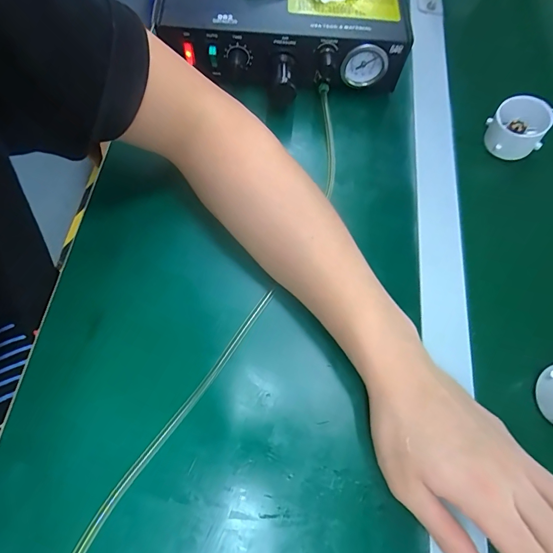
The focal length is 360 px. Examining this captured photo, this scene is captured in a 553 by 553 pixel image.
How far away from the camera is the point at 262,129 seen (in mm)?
297

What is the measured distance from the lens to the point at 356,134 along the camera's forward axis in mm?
391

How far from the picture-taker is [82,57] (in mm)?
217

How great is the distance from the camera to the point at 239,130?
0.286 m

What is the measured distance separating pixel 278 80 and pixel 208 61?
0.072m

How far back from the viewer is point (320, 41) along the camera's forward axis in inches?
13.57

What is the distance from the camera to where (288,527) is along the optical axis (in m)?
0.244

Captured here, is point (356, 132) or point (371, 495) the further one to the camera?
point (356, 132)

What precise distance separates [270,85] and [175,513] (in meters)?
0.380

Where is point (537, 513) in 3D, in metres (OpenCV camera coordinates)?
(0.146, 0.133, 0.202)

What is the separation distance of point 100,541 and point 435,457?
219mm

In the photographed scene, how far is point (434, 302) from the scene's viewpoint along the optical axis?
30.1 centimetres

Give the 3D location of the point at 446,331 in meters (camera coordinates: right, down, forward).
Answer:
(0.138, 0.045, 0.294)

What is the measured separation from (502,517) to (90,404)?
0.909ft

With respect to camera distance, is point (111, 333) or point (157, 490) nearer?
point (157, 490)

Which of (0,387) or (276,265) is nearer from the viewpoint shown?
(276,265)

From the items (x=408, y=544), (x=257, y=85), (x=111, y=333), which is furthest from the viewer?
(x=257, y=85)

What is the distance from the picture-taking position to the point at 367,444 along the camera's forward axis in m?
0.264

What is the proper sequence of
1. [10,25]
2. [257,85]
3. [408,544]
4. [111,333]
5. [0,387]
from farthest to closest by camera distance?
[257,85], [0,387], [111,333], [408,544], [10,25]

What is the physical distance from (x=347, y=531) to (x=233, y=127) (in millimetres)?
300

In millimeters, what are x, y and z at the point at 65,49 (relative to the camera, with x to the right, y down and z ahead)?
(-120, -129, 210)

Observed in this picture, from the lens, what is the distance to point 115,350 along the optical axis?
0.292 metres

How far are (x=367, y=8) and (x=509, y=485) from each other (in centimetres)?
41.6
